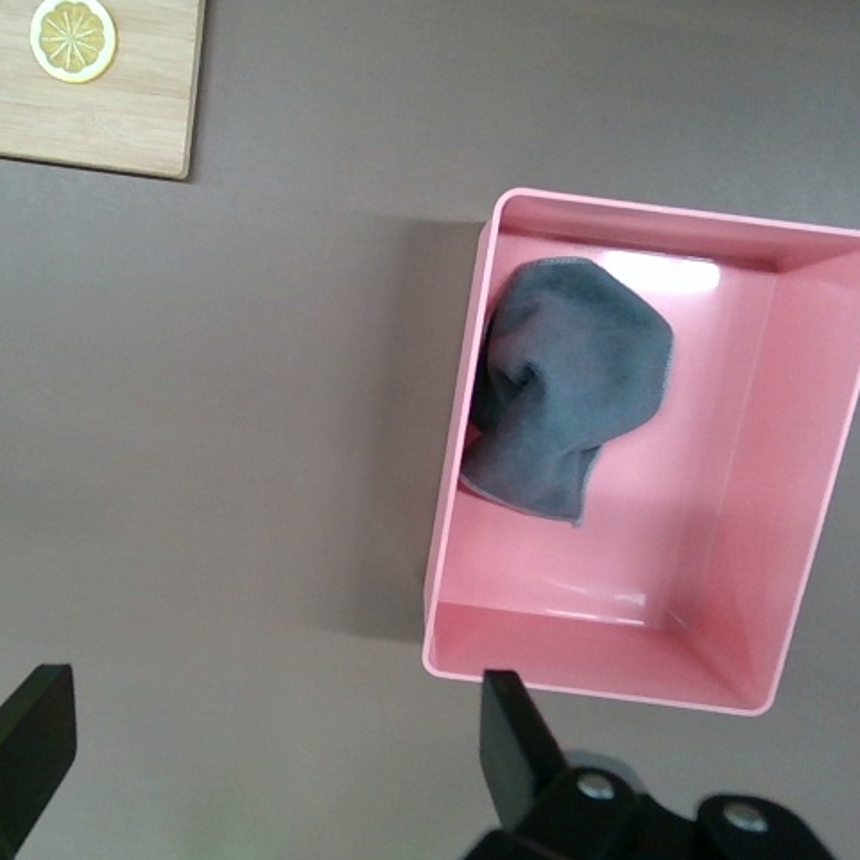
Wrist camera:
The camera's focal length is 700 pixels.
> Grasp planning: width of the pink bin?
The real-world width of the pink bin is close to 247 millimeters.
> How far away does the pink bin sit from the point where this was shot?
From where the picture was taken, the pink bin is about 555 millimeters away.
